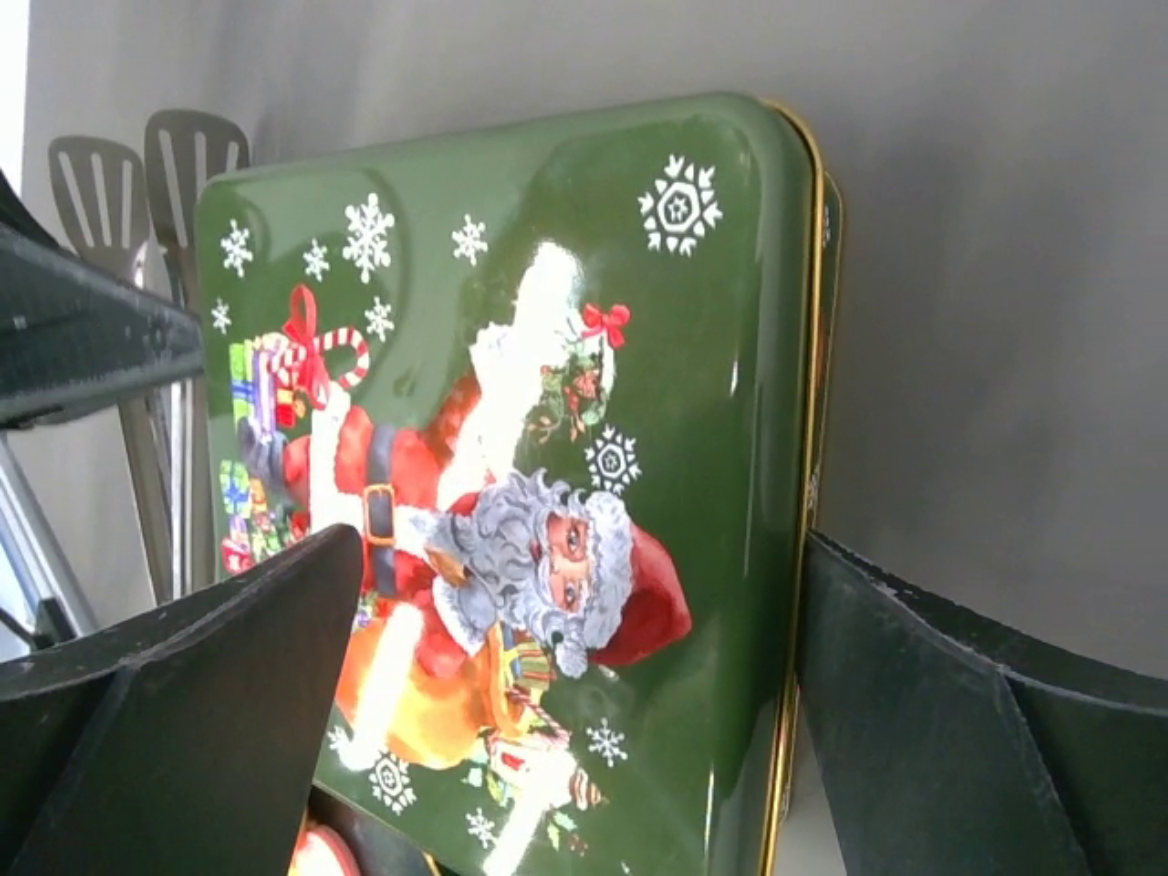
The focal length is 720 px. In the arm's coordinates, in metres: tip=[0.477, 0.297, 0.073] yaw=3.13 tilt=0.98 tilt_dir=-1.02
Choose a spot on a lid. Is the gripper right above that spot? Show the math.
Lid: pixel (508, 351)
Where the gripper would land: (563, 541)
Gap right in the picture ≈ -0.005 m
Gap up in the picture ≈ 0.039 m
Picture right, in the arm's axes = (cos(yaw), sin(yaw)) = (cos(3.13), sin(3.13)) = (-1.000, 0.012)
Picture up, in the arm's axes = (-sin(yaw), cos(yaw)) = (-0.012, -1.000)
Move = gap right · picture right + gap up · picture up = -0.005 · (-1.000, 0.012) + 0.039 · (-0.012, -1.000) = (0.005, -0.039) m
New position = tip + move = (0.477, 0.297) + (0.005, -0.039) = (0.482, 0.258) m
Length of the move = √(0.005² + (-0.039)²) = 0.039 m
Lined up (within 0.02 m)? 0.039 ≥ 0.02, so no
